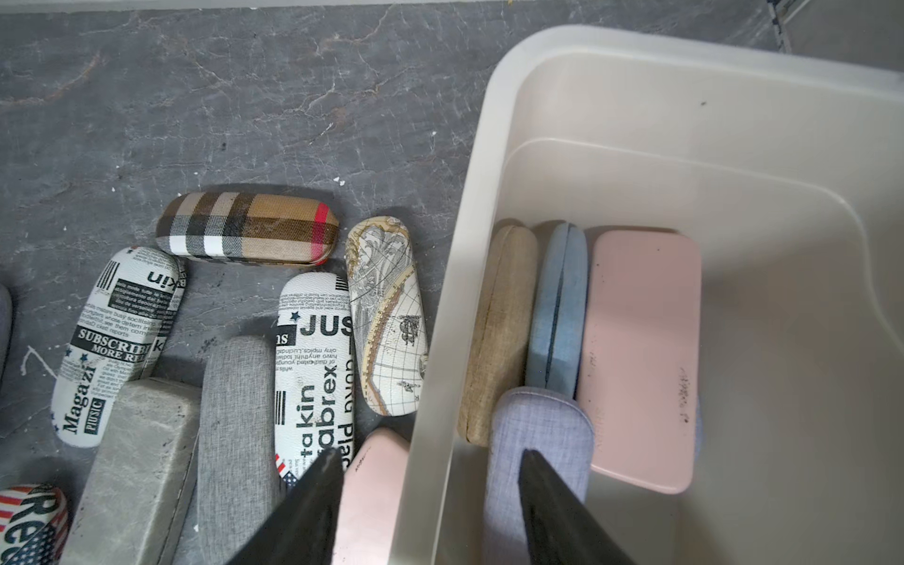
Input: For alignment with the storage box @ (739, 148), would you move the gripper left or right?
A) right
B) left
Output: A) right
Input: Camera-to-storage box @ (739, 148) range?
A) 95 mm
B) 57 mm
C) 159 mm
Output: C) 159 mm
Input: My camera shows the grey fabric case @ (133, 504); should I move up or down in this frame to point straight at it?
A) down
B) up
Output: A) down
